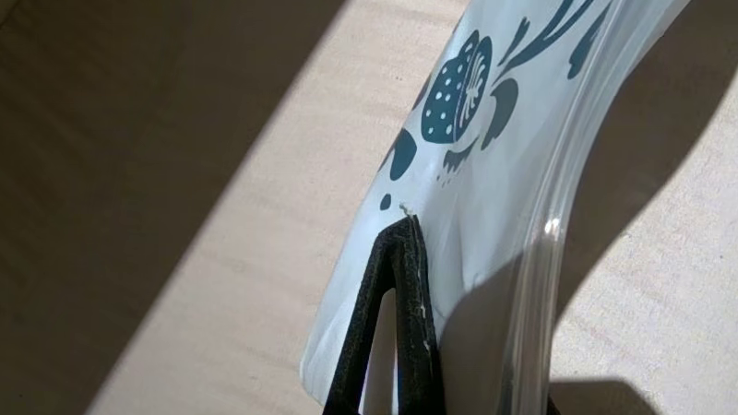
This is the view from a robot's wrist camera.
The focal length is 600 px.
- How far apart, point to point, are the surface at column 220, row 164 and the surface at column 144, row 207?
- 1.3 inches.
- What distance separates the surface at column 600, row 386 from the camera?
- 6.6 inches.
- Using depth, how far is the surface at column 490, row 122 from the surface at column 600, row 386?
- 3.6 inches.
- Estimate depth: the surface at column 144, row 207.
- 8.8 inches.
